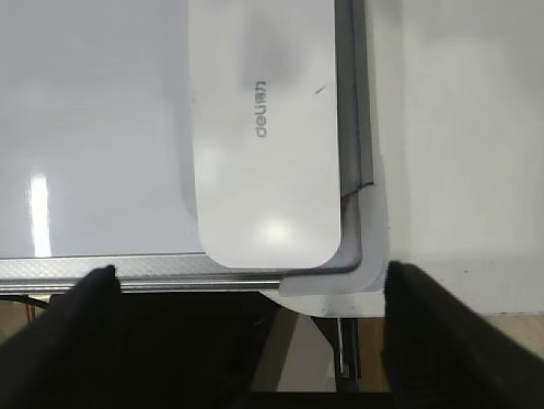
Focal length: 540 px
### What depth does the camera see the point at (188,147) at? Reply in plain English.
About 0.256 metres.

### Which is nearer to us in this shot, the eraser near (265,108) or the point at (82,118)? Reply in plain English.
Closer: the eraser near (265,108)

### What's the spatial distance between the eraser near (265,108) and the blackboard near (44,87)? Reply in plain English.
Somewhere around 0.123 metres.

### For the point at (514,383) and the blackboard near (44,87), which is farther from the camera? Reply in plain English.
The blackboard near (44,87) is further away.

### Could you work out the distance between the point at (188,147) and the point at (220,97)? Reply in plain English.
Straight line: 0.045 metres.

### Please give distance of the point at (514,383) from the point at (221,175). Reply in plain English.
0.160 metres or so.

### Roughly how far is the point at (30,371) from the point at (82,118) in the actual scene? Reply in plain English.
It's about 0.206 metres.

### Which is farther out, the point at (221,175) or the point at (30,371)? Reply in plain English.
The point at (221,175) is further.

